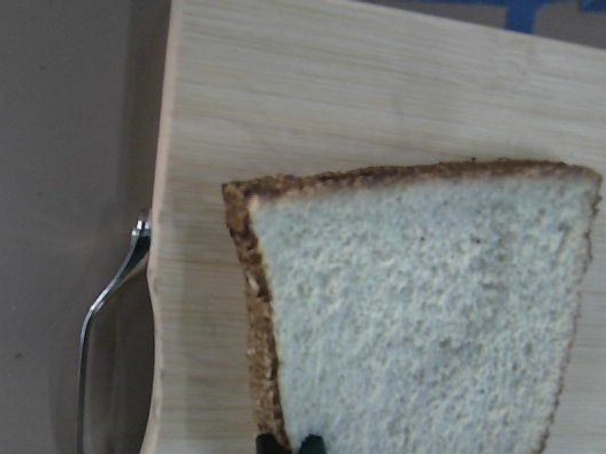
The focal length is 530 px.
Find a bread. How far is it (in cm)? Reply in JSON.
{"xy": [414, 298], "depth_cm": 15.2}
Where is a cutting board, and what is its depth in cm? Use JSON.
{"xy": [299, 86], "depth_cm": 14.5}
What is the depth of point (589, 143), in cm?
16.8
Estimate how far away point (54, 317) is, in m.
0.164
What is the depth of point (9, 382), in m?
0.168
